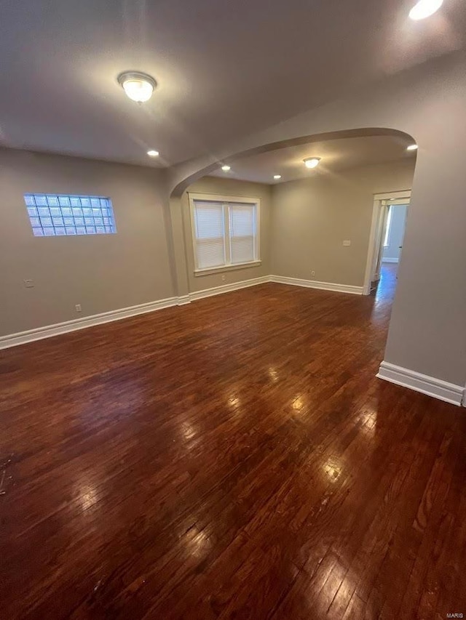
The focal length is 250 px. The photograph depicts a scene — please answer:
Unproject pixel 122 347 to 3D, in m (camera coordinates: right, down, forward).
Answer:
(-1.54, 0.52, 3.51)

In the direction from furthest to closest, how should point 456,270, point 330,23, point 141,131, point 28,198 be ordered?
1. point 28,198
2. point 141,131
3. point 456,270
4. point 330,23

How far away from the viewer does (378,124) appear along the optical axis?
6.86 ft

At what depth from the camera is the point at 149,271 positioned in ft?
16.0

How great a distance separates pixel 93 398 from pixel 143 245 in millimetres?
3066

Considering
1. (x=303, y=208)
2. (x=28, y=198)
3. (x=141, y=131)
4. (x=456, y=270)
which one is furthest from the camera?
(x=303, y=208)

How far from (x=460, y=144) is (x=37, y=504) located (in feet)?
12.0

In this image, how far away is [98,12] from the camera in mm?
1328

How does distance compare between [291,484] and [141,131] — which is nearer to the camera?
[291,484]

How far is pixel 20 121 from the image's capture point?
8.21ft

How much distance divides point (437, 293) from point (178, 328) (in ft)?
10.9

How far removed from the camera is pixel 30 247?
3.59 metres

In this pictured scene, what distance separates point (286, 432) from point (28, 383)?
274 centimetres

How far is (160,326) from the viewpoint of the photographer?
4.19 metres

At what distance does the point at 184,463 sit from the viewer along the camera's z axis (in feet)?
5.63

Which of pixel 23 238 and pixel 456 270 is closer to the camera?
pixel 456 270

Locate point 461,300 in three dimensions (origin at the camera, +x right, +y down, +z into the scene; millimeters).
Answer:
(1828, -76, 2014)

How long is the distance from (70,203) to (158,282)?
6.24 ft

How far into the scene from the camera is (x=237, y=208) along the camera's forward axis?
6.07 meters

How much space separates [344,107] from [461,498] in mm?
2991

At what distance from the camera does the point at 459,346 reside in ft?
6.90

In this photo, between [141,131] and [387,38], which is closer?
[387,38]

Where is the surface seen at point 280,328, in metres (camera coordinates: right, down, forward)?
(0.75, 0.28, 3.93)
